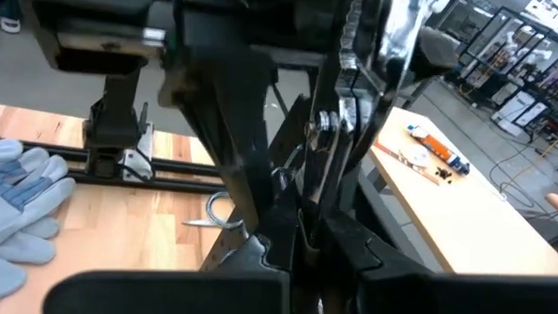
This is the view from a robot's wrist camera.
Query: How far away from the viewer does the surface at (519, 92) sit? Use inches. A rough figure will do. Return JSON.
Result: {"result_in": 161}
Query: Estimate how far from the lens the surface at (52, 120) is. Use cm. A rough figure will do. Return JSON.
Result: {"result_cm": 62}
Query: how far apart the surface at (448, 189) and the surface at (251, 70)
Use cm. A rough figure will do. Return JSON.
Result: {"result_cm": 123}
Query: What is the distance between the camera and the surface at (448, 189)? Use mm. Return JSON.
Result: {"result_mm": 1144}
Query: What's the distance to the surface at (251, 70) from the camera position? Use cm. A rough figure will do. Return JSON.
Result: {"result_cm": 11}
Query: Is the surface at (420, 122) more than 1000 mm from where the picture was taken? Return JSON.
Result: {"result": true}
